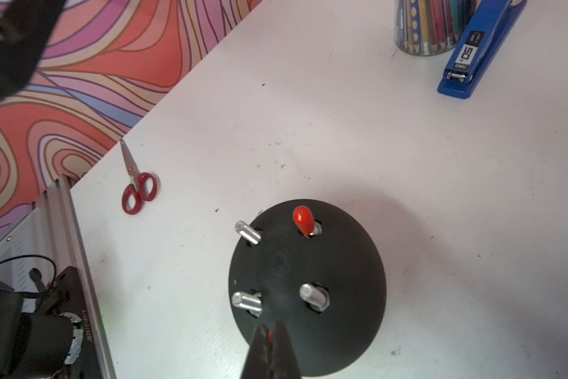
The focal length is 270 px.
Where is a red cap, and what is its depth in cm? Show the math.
Pixel: (301, 215)
Edge pixels: (297, 206), (311, 233)
Apparent span = √((311 − 297)² + (233 − 206)²) = 30 px
Real span ≈ 1.9 cm
Distance = focal length × real span ÷ apparent span = 270 × 1.9 ÷ 30 = 17.1 cm
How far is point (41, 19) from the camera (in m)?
0.114
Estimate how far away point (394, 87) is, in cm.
34.1
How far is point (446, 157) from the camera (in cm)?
28.1
